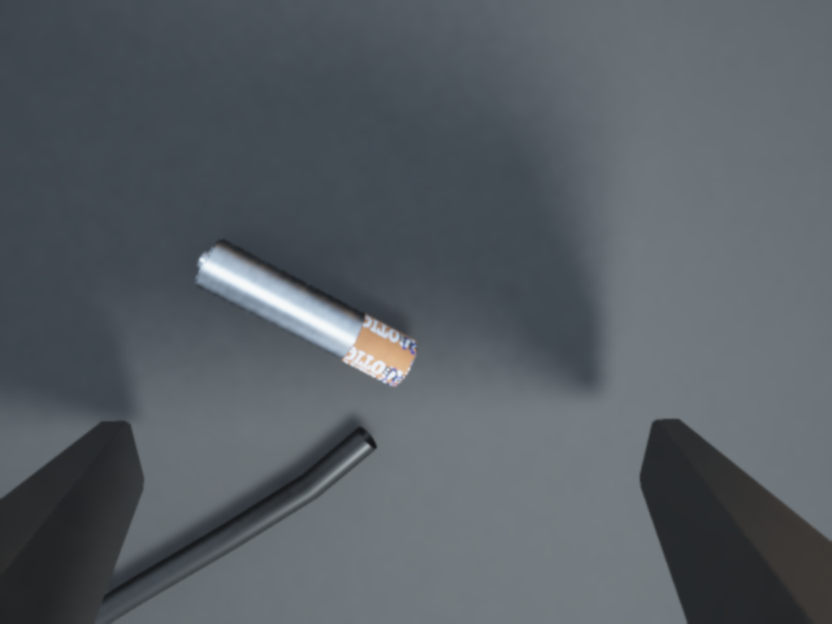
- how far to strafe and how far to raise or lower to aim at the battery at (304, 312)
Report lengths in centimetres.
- left: 1.7 cm and up: 2.4 cm
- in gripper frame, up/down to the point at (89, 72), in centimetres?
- up: 6.5 cm
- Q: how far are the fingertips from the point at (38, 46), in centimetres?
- 9.8 cm
